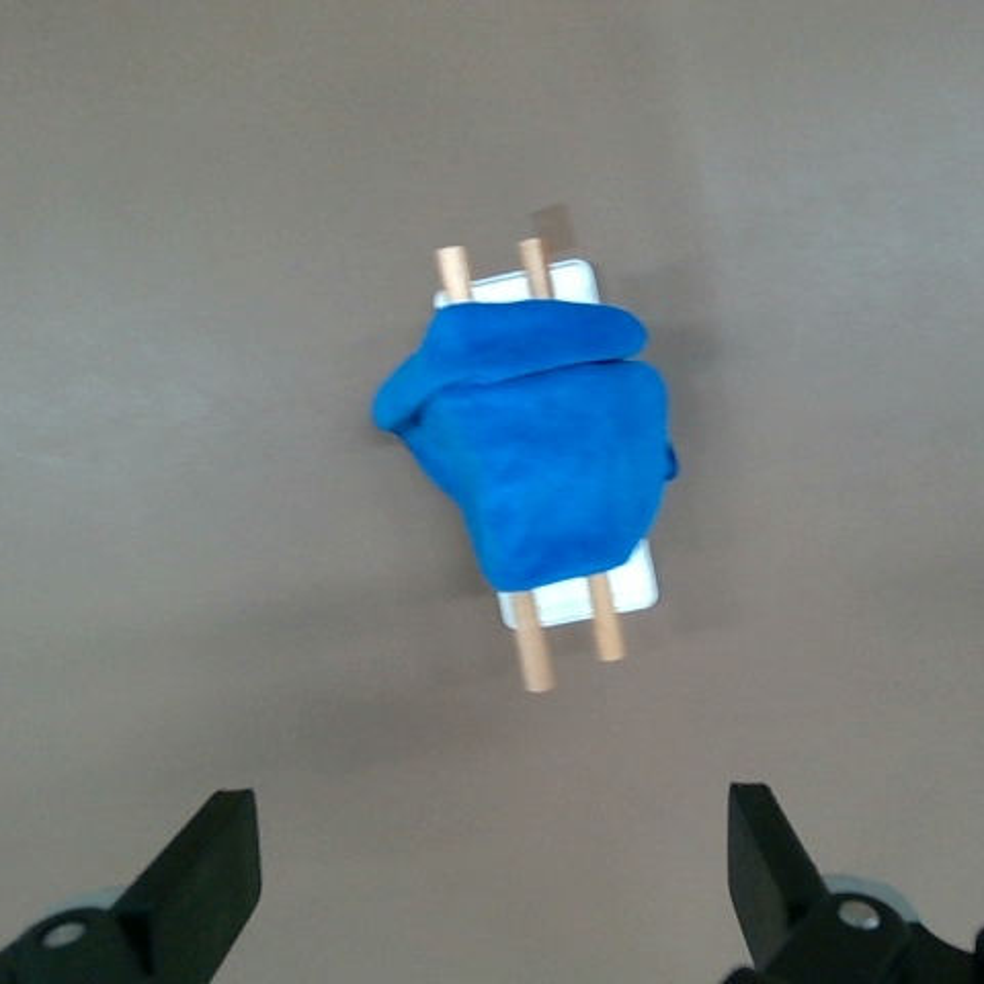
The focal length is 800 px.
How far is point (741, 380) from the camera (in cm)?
53.4
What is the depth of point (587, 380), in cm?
42.6
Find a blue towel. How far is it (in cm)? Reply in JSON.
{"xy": [554, 452], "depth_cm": 42.0}
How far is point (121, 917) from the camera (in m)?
0.11
